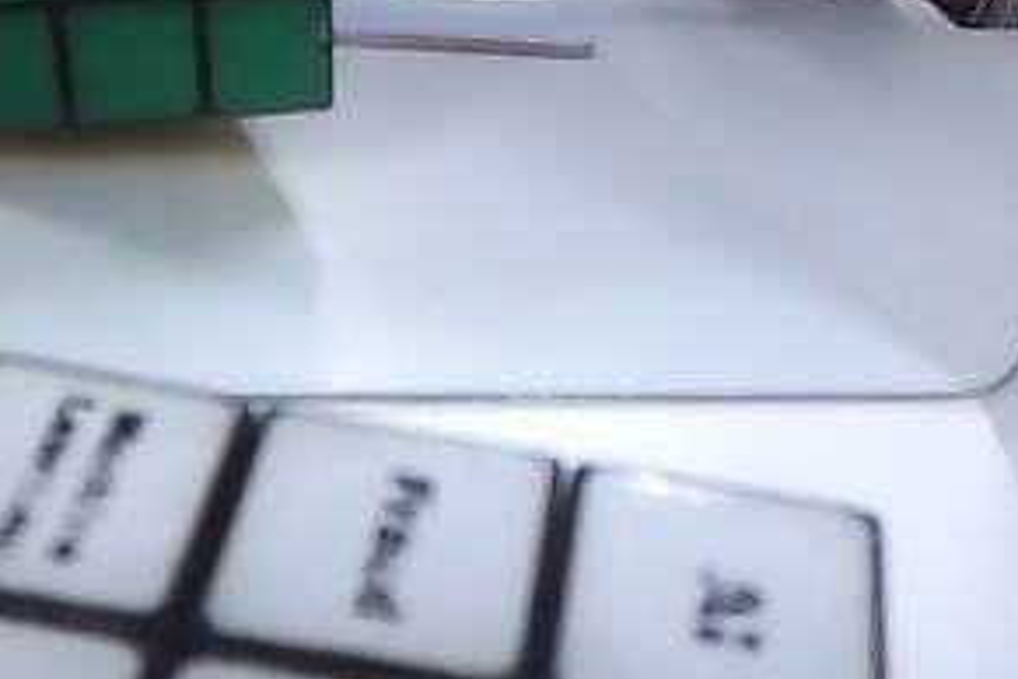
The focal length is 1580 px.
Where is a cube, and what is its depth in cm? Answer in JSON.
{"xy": [271, 64], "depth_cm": 21.7}
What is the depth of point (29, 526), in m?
0.09
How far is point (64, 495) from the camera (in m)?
0.09
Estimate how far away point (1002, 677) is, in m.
0.19
